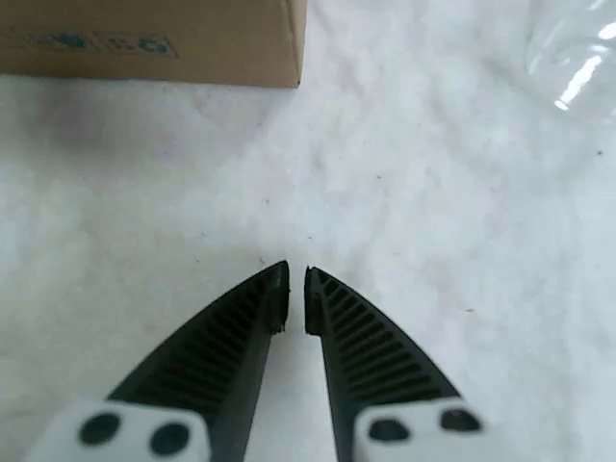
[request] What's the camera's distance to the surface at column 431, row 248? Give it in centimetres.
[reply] Around 15.2 centimetres
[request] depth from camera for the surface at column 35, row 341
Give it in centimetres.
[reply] Around 15.7 centimetres
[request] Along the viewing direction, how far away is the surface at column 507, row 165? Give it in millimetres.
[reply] Around 154 millimetres
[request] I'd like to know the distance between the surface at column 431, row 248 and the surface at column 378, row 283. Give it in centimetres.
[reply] Around 2.2 centimetres
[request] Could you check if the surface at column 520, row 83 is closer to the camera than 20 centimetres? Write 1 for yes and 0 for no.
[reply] 1
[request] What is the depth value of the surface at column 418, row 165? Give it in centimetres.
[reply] Around 15.6 centimetres
